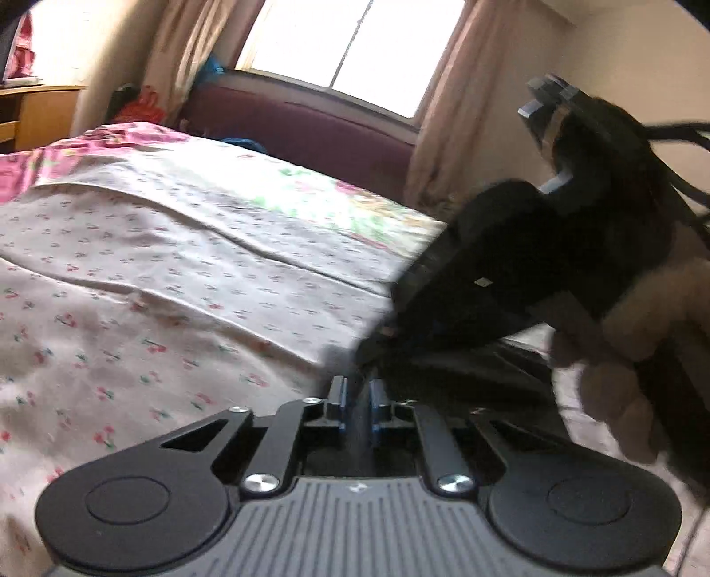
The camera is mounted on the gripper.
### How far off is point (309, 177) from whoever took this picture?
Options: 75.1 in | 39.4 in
39.4 in

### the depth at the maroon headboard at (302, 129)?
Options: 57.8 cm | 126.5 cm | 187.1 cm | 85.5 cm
187.1 cm

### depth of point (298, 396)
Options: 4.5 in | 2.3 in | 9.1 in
9.1 in

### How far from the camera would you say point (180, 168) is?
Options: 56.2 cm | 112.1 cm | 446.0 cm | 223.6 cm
56.2 cm

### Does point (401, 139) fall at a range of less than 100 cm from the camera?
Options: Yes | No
No

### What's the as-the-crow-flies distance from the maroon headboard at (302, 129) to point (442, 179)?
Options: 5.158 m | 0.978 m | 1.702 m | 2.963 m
0.978 m

